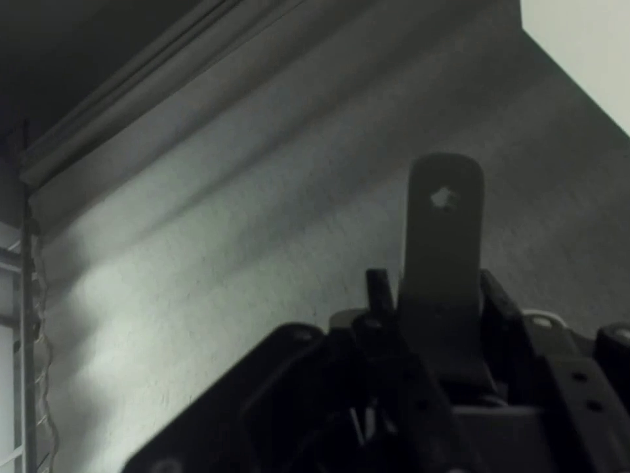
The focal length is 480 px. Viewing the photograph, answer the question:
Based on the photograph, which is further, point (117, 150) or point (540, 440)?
point (117, 150)

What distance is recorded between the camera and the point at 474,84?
121.0 centimetres

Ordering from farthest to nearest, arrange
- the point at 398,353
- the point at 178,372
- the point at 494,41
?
the point at 178,372 > the point at 494,41 > the point at 398,353

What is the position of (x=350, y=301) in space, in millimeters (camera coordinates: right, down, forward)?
(88, 160, 1177)

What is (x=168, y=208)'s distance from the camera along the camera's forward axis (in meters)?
1.593

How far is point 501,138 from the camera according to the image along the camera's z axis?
3.729 ft

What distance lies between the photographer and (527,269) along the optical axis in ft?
3.343

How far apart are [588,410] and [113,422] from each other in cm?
160.8

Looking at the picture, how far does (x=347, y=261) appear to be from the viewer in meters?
1.214

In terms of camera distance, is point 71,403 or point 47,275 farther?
point 47,275

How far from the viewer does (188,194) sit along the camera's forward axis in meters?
1.560

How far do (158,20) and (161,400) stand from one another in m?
1.485

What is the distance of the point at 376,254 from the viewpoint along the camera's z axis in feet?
3.886

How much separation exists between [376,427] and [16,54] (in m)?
2.373

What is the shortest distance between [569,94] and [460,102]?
25.1cm

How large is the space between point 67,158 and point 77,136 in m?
0.144

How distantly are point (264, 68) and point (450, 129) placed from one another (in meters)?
0.645

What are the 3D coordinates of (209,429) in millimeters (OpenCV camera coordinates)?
(-19, 35, 89)

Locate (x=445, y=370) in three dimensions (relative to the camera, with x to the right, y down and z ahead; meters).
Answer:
(0.039, 0.040, 0.142)

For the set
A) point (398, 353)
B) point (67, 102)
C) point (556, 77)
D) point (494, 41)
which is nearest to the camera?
point (398, 353)

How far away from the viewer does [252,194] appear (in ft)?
4.693

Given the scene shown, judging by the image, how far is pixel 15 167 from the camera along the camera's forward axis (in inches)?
86.70

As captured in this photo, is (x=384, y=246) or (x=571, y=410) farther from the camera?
(x=384, y=246)
